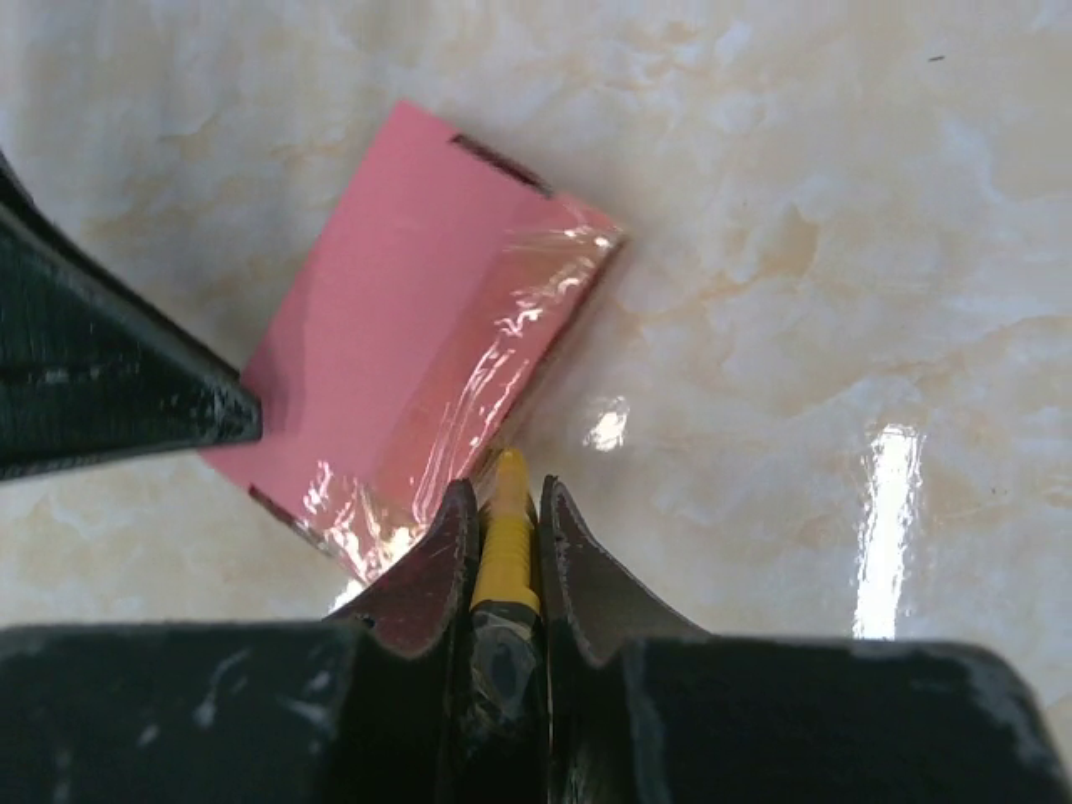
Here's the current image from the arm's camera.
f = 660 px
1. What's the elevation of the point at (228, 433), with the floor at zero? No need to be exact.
46 mm
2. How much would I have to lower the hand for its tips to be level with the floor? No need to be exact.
61 mm
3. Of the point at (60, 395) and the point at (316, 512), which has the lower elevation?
the point at (316, 512)
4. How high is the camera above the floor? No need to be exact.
205 mm
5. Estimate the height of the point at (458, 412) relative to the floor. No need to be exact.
27 mm
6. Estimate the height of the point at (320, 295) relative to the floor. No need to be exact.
28 mm
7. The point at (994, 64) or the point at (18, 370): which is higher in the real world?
the point at (18, 370)
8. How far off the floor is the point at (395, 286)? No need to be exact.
28 mm
